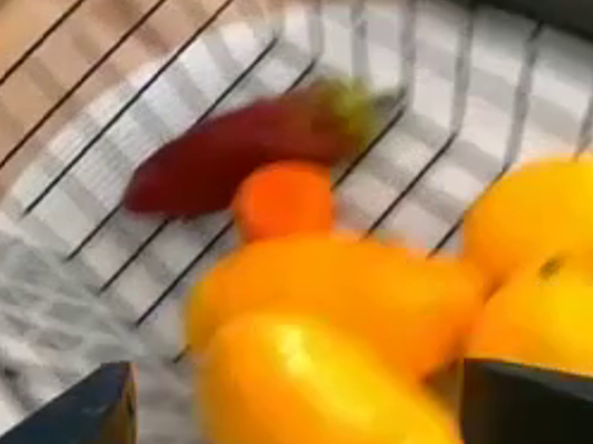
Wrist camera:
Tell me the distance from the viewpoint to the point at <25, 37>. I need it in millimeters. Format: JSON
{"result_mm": 485}
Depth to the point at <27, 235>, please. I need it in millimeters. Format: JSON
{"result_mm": 404}
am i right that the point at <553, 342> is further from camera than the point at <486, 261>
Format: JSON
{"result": false}
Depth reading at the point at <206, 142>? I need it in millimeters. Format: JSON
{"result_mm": 360}
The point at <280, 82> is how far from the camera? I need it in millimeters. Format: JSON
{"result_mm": 406}
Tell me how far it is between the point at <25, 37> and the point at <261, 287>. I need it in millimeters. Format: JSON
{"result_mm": 292}
